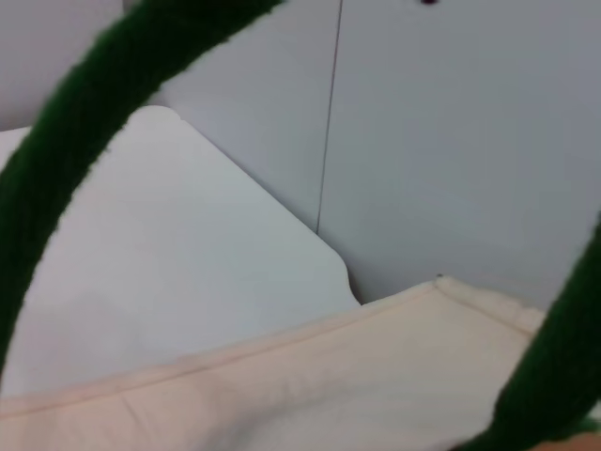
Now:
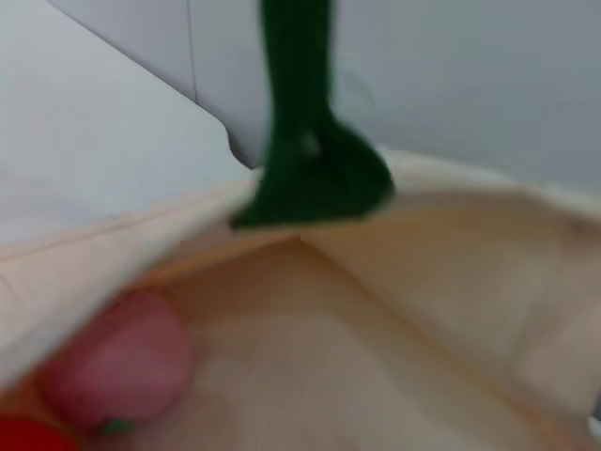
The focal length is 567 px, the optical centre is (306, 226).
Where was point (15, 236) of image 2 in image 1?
[146, 358]
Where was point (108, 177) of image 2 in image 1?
[233, 304]
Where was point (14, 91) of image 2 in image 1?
[154, 206]
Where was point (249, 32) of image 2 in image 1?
[386, 187]
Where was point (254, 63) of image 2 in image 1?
[386, 215]
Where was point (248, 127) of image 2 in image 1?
[369, 268]
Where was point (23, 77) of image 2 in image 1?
[162, 193]
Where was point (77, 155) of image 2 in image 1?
[206, 278]
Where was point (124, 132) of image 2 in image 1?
[250, 259]
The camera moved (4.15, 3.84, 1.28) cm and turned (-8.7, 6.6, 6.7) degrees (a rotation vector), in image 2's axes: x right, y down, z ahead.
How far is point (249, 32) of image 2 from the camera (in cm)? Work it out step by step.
Same point in image 1: (386, 187)
Lens distortion: small
Without the rotation = (386, 187) rotated by (8.7, -6.6, -6.7) degrees = (311, 94)
Disparity in x = 311 - 249 = 62 px
Pixels from centre = 311 - 306 = 5 px
Depth = (focal length × move right - pixels from centre × move ahead) / disparity = (567 × 4.15 - 5 × 1.28) / 62 = (2353.05 - 6.4) / 62 = 2346.65 / 62 = 37.8 cm
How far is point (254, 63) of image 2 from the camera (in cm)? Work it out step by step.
Same point in image 1: (386, 215)
Lens distortion: small
Without the rotation = (386, 215) rotated by (8.7, -6.6, -6.7) degrees = (314, 123)
Disparity in x = 314 - 254 = 60 px
Pixels from centre = 314 - 306 = 8 px
Depth = (focal length × move right - pixels from centre × move ahead) / disparity = (567 × 4.15 - 8 × 1.28) / 60 = (2353.05 - 10.24) / 60 = 2342.81 / 60 = 39.0 cm
